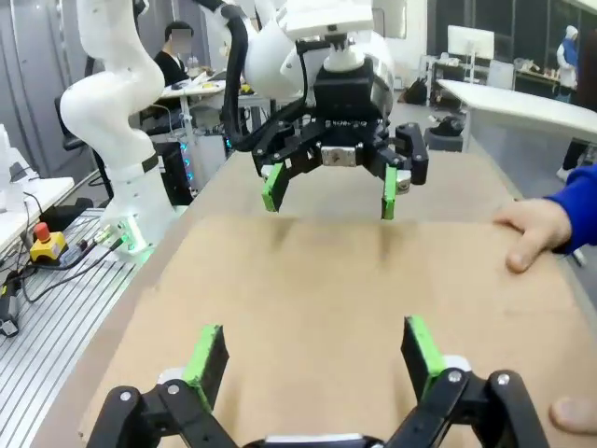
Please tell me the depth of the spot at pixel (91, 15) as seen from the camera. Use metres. It's roughly 0.4 metres from the lens.
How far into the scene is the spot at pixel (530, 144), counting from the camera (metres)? Roughly 3.4 metres from the viewpoint.
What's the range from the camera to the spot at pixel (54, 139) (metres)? Maybe 2.5 metres.
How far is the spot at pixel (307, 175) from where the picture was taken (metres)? Around 0.6 metres.
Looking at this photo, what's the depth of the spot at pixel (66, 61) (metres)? Somewhere near 2.2 metres.
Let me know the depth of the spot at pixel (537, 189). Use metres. About 2.4 metres from the camera.
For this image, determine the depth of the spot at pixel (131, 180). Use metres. 0.6 metres.
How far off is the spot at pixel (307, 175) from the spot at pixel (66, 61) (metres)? Close to 2.9 metres.
